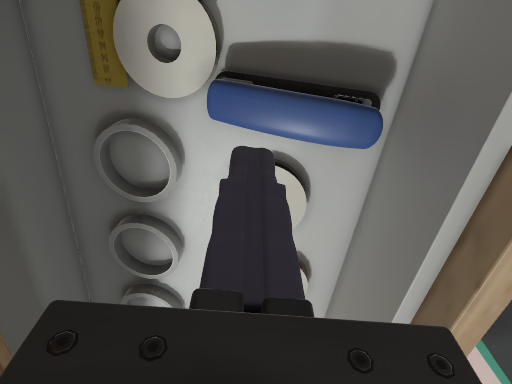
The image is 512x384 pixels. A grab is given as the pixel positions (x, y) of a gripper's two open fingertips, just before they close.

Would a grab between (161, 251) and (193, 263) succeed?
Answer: Yes

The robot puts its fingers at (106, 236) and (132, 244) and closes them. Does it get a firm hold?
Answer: Yes

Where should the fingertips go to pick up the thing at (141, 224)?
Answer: [[165, 254], [186, 267]]

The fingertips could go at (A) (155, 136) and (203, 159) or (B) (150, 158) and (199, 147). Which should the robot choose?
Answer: B

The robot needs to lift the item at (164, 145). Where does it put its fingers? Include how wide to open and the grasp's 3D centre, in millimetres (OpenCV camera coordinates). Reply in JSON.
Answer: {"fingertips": [[157, 176], [178, 196]], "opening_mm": 32, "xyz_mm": [-98, -6, 348]}

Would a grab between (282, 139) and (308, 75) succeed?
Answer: Yes

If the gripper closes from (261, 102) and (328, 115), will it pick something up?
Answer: No

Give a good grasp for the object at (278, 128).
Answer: [[286, 141], [298, 72]]

